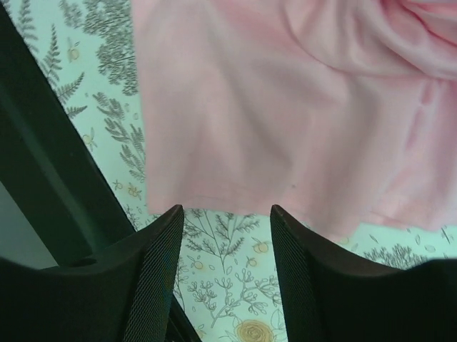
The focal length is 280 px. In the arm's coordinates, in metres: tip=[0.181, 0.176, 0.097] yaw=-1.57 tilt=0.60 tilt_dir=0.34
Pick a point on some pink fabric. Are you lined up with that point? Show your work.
Pink fabric: at (311, 107)
Where the gripper would land if it went straight down: (251, 165)
Error right in the picture ≈ 0.044 m
Error up in the picture ≈ 0.048 m
Picture right, in the arm's axes = (cos(yaw), sin(yaw)) = (cos(-1.57), sin(-1.57)) = (0.001, -1.000)
Picture up, in the arm's axes = (-sin(yaw), cos(yaw)) = (1.000, 0.001)
Move = error right * picture right + error up * picture up = 0.044 * (0.001, -1.000) + 0.048 * (1.000, 0.001) = (0.048, -0.044) m
Goal = tip + move = (0.181, 0.176) + (0.048, -0.044) = (0.229, 0.132) m
Length of the move = sqrt(0.048^2 + (-0.044)^2) = 0.065 m
Lined up (within 0.02 m)? 0.065 >= 0.02, so no
